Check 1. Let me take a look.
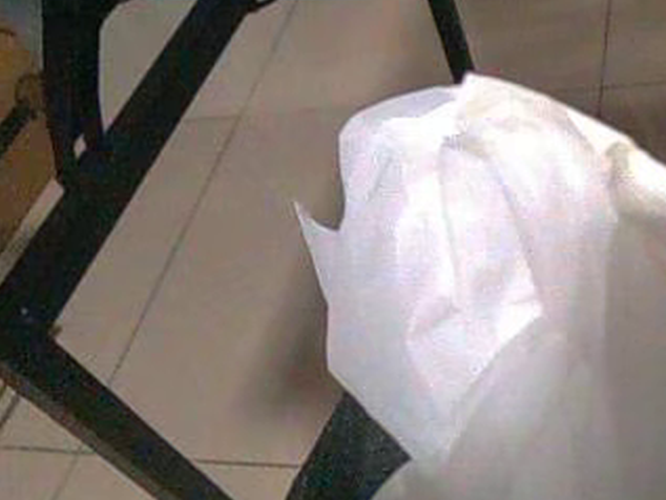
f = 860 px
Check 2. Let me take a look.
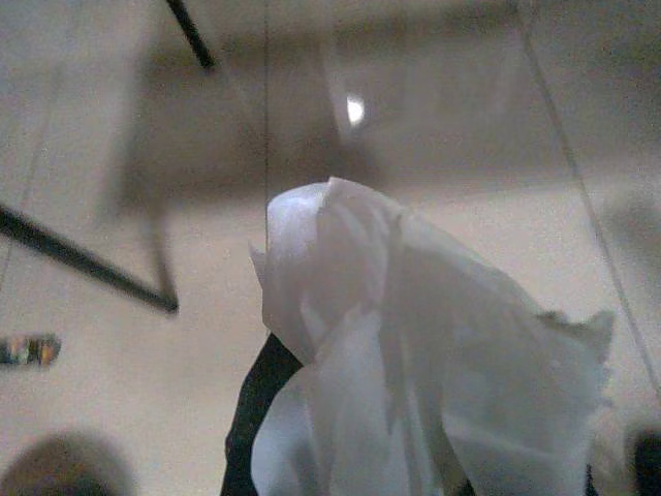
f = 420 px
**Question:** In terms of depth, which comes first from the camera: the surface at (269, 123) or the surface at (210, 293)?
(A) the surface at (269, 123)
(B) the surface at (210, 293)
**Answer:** (B) the surface at (210, 293)

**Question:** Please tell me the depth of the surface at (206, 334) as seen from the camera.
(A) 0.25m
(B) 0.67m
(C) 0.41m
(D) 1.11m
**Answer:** (B) 0.67m

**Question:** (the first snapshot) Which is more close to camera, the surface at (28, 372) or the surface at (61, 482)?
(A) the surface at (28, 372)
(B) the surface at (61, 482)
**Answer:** (A) the surface at (28, 372)

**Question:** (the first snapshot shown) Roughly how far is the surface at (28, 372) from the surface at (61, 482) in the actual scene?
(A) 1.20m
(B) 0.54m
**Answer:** (B) 0.54m

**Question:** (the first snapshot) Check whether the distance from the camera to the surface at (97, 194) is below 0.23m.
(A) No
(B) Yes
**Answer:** (A) No

